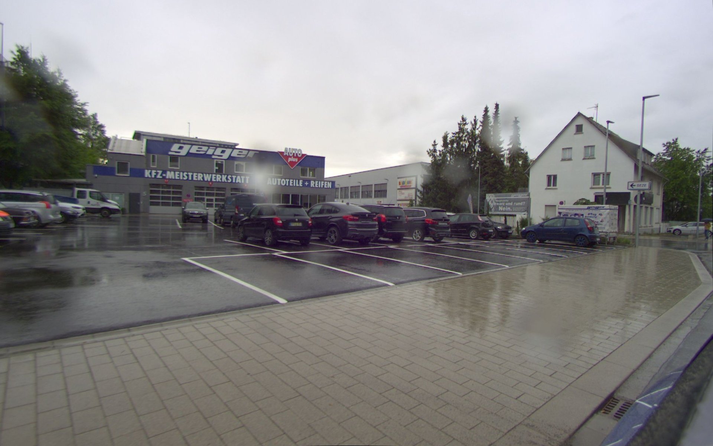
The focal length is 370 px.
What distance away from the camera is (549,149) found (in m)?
39.9

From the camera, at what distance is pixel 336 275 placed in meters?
7.70

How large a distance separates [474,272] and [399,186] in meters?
65.6

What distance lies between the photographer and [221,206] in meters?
27.1

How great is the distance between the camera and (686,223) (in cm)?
4254

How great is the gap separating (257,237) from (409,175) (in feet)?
213

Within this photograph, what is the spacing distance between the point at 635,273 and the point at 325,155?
150ft

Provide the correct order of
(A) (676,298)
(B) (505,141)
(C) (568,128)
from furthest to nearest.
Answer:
(B) (505,141), (C) (568,128), (A) (676,298)

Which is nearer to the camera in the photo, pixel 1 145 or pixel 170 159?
pixel 1 145

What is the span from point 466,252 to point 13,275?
38.2 ft

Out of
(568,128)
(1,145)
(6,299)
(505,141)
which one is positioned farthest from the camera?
(505,141)

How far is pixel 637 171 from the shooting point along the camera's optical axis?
3422 cm

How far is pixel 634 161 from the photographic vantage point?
3415 cm

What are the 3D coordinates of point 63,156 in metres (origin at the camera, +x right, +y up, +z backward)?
(-29.34, 6.10, -37.54)

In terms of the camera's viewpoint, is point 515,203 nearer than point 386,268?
No

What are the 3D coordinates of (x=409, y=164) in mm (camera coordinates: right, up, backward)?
(11144, 10243, -71618)

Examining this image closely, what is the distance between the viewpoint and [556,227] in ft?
63.4

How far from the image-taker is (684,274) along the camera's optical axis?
417 inches

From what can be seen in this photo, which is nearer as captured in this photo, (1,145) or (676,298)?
(676,298)

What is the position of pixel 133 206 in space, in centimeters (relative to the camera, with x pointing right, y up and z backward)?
(-2351, 129, -3971)

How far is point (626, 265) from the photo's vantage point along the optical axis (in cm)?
1213

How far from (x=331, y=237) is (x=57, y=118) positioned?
35.3m

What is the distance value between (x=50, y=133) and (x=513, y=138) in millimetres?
48490
